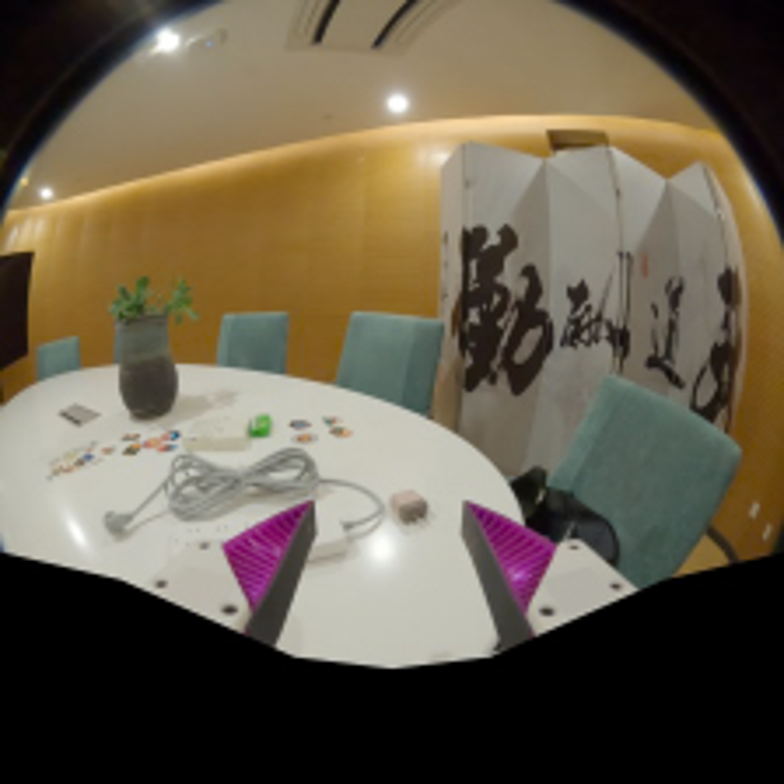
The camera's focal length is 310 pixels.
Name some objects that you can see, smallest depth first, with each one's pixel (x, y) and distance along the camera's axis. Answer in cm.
1. white power strip: [330, 537]; 32.9 cm
2. pink power adapter: [407, 505]; 40.1 cm
3. coiled gray cable: [194, 484]; 40.3 cm
4. black bag: [558, 516]; 55.9 cm
5. gray plant vase: [148, 376]; 60.7 cm
6. green plastic object: [260, 425]; 64.0 cm
7. white folding screen: [568, 271]; 110.7 cm
8. teal chair: [390, 358]; 128.5 cm
9. teal chair: [257, 341]; 155.8 cm

